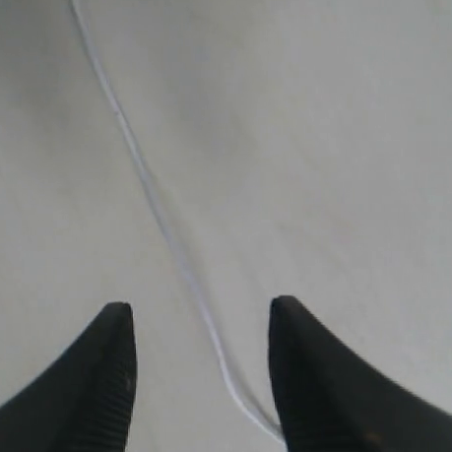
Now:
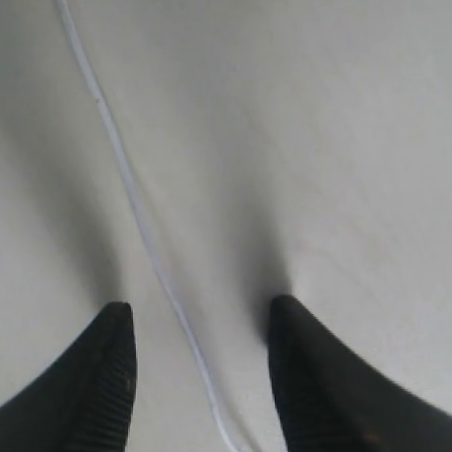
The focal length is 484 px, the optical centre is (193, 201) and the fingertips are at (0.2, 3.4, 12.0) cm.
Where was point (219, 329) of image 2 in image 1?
[224, 297]
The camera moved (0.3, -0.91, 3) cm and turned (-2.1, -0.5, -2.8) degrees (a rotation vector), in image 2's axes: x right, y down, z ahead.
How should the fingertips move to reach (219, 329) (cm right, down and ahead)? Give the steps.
Match in image 1: (224, 297)
Lens distortion: small
Without the rotation = (224, 297) rotated by (2.1, 0.5, 2.8) degrees = (224, 280)
Shift in y = 280 - 329 = -49 px
Pixels from centre = 280 - 201 = 79 px
Depth = (focal length · move down - pixels from centre · move ahead) / shift = (484 · (-0.91) - 79 · 3) / (-49) = (-440.44 - 237) / (-49) = -677.44 / (-49) = 13.8 cm
Right of the camera = (x - centre x) · depth / focal length = (219 - 193) · 13.8 / 484 = 0.7 cm
Down from the camera = (y - centre y) · depth / focal length = (329 - 201) · 13.8 / 484 = 3.6 cm
From the fingertips = (right, down, depth) - fingertips = (0.7, 3.6, 13.8) - (0.2, 3.4, 12.0) = (0.5, 0.2, 1.8) cm
Would the fingertips close on that exact spot? no
